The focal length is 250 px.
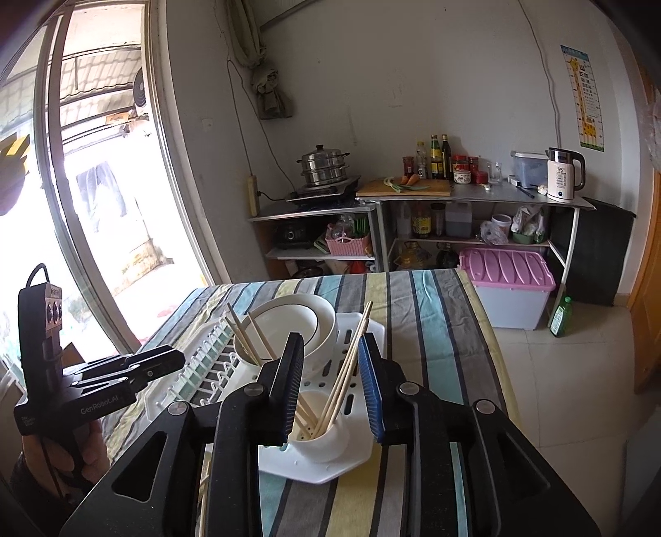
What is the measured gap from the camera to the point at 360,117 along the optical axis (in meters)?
1.316

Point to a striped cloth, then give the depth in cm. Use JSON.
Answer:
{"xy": [434, 313], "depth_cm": 42.2}

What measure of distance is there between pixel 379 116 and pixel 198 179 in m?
1.072

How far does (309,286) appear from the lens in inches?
22.94

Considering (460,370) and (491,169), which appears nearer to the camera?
(460,370)

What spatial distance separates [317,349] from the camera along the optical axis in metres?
0.304

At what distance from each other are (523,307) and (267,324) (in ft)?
4.083

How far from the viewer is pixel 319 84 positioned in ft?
4.161

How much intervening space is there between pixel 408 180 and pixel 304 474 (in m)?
1.297

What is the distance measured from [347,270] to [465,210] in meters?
0.829

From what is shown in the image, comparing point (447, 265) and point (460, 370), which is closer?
point (460, 370)

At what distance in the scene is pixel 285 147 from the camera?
5.150 feet

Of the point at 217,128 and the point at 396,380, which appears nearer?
the point at 396,380

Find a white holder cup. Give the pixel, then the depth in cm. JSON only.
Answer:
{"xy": [322, 440], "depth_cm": 20.8}

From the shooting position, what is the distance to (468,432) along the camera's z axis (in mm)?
61

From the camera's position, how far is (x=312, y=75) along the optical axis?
124.3cm

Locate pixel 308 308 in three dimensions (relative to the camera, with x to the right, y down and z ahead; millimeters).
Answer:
(-31, 48, 383)

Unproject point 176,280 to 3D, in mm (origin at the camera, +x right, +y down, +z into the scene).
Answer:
(-1821, 37, 2653)

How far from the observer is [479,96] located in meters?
0.959
